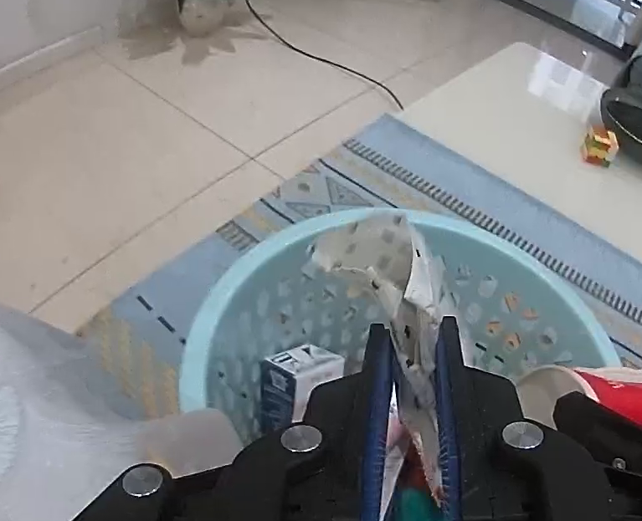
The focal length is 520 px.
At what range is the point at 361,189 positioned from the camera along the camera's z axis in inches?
29.60

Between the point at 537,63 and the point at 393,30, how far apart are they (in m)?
1.04

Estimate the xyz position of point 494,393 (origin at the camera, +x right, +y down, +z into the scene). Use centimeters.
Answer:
(3.3, 2.7, 9.5)

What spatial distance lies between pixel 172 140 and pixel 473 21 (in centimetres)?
166.7

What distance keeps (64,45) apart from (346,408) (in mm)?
1890

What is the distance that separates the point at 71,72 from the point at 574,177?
1587mm

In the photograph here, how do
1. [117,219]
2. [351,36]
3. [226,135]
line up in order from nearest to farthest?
[117,219], [226,135], [351,36]

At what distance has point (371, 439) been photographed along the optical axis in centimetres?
8.5

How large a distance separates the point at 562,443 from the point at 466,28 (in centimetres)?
245.9

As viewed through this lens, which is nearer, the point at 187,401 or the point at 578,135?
the point at 187,401

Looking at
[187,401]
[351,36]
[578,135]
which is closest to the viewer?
[187,401]

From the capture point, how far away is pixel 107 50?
1.66 m

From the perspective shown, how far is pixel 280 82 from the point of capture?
5.368 ft

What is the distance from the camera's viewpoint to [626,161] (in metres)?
0.90

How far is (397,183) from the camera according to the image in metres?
0.77

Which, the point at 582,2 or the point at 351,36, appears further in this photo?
the point at 582,2

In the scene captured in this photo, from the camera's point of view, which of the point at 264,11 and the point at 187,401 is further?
the point at 264,11

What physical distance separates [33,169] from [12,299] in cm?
42.3

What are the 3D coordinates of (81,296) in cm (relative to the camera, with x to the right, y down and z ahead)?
(-52.4, 8.6, 103.5)

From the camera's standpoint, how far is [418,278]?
0.429 ft

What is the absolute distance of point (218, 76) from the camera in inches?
63.49

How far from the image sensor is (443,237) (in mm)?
358

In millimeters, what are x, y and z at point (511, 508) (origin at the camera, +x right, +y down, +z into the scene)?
(26, 38, 66)
